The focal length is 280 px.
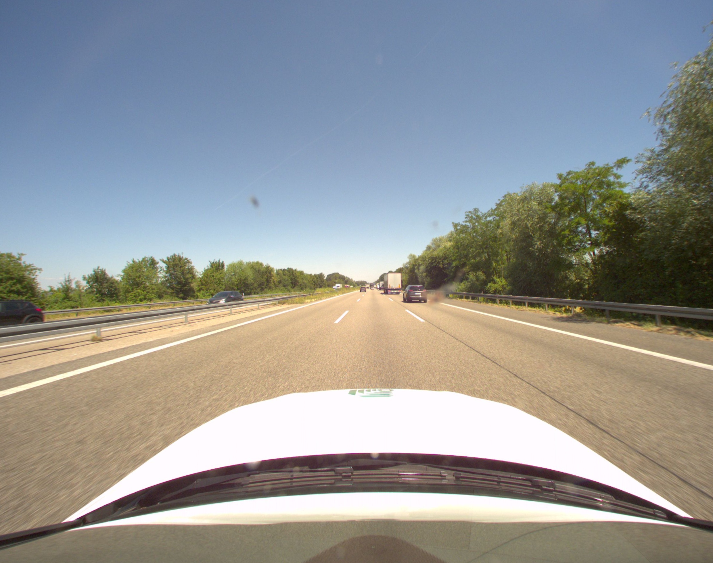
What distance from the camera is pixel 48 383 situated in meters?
4.81

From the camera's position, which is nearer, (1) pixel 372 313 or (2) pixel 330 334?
(2) pixel 330 334

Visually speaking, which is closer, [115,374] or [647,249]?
[115,374]

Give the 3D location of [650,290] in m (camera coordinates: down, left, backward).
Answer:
(0.40, -13.57, -12.30)

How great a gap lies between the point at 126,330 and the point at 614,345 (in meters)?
16.2

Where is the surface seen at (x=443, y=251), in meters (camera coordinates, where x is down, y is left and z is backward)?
(-5.31, -15.64, -49.46)

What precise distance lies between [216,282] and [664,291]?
2443 inches

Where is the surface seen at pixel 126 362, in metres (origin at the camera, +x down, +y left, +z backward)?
(1.68, 4.78, -6.00)

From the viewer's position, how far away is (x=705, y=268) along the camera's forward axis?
36.9 feet

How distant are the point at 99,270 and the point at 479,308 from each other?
42.6 meters

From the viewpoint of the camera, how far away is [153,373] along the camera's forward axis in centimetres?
522

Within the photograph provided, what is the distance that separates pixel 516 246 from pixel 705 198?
33.8ft

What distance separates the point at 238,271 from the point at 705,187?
65.3m

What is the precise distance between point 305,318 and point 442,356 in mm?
9276

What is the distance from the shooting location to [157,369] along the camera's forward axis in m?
5.44

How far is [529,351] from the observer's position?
6.04 meters

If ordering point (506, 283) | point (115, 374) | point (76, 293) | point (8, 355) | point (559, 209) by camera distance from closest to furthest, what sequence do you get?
1. point (115, 374)
2. point (8, 355)
3. point (559, 209)
4. point (506, 283)
5. point (76, 293)

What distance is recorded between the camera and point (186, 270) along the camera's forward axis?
4480 centimetres

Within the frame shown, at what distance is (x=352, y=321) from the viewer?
40.1 feet

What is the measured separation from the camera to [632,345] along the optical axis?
21.3 feet

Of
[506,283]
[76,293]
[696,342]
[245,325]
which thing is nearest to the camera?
[696,342]

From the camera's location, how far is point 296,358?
601 cm
